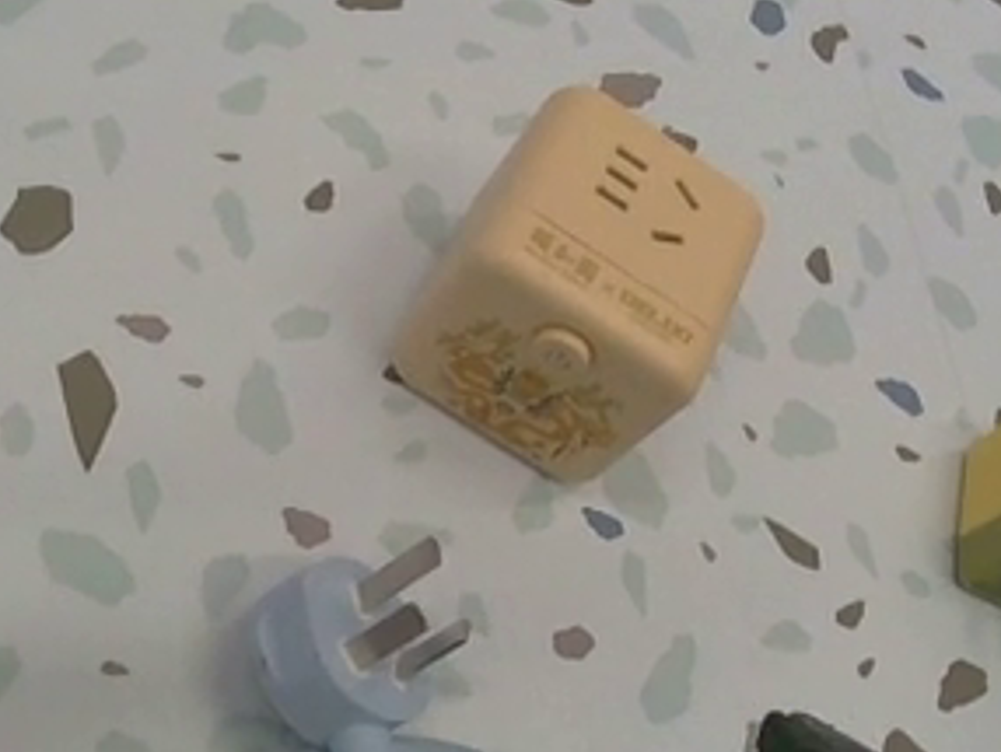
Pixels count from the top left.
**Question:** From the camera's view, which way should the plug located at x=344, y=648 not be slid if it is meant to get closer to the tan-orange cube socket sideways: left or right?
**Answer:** left

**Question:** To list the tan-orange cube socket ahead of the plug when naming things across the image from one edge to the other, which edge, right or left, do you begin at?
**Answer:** right

